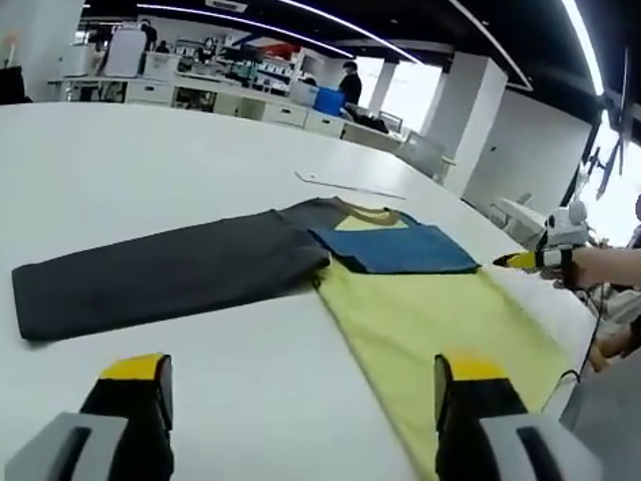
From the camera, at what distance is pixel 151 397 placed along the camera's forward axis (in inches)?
2.72

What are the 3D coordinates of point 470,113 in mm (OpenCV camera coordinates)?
(2310, -1901, 3620)

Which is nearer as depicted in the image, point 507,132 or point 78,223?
point 78,223

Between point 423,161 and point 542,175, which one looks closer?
point 423,161

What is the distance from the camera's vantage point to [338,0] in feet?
11.661

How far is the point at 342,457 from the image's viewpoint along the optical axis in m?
0.140

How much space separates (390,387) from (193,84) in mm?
2525

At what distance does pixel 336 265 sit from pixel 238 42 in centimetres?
662.0

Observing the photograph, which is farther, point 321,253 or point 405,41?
point 405,41

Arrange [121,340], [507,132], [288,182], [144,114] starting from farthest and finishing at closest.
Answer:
[507,132] > [144,114] > [288,182] > [121,340]

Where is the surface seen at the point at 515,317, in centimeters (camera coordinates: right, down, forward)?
(30.3, 11.7, 35.7)

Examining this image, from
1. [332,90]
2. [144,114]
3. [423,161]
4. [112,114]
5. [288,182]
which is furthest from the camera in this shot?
[423,161]

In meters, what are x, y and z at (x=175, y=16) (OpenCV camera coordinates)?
(-2.905, -4.688, 4.037)

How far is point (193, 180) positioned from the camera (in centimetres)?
40.1

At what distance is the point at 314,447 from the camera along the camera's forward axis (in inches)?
5.56

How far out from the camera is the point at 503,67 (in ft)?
11.019

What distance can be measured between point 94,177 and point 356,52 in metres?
7.471

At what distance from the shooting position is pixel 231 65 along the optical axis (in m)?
4.545

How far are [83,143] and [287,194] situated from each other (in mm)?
428

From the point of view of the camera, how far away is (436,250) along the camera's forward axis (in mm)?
442

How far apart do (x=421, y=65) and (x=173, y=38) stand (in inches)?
207.02

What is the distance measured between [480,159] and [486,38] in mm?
2298

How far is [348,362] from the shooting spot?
21.2 centimetres
